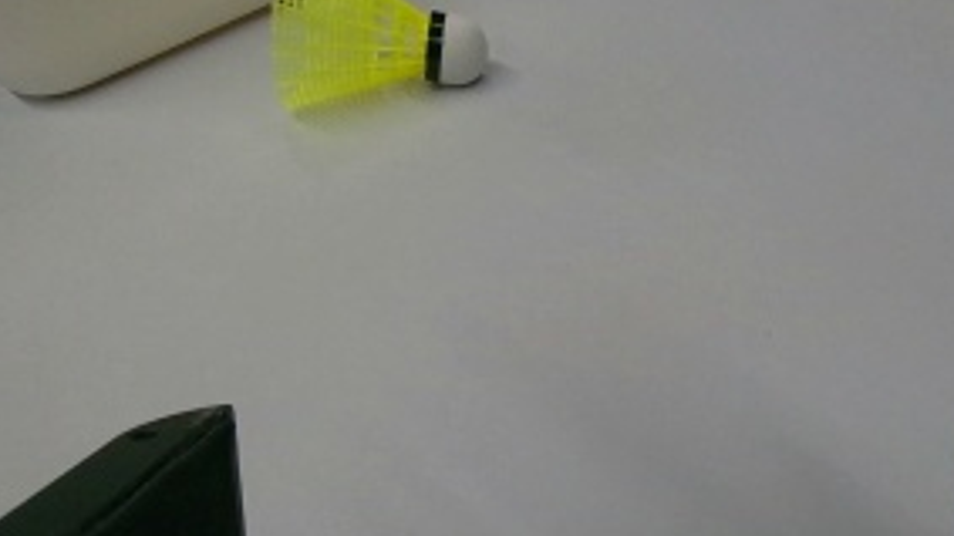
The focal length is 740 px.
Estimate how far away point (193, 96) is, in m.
0.33
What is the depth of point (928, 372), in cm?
18.0
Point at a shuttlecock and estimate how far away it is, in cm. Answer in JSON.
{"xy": [369, 38], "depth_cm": 28.9}
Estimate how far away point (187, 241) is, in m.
0.26
